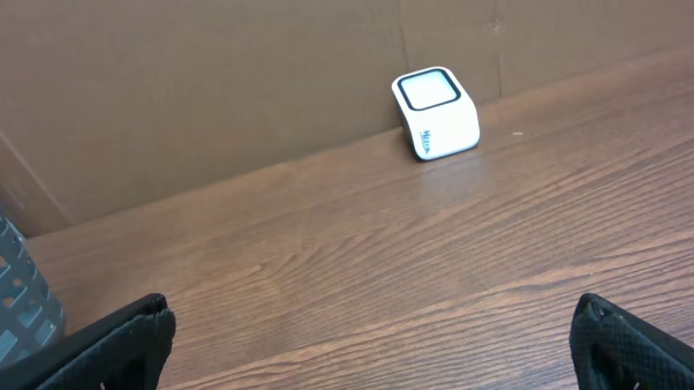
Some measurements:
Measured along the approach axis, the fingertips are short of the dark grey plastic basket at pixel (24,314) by 151 mm.
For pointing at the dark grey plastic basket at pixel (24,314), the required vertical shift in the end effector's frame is down.
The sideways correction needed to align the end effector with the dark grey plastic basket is 268 mm to the left.
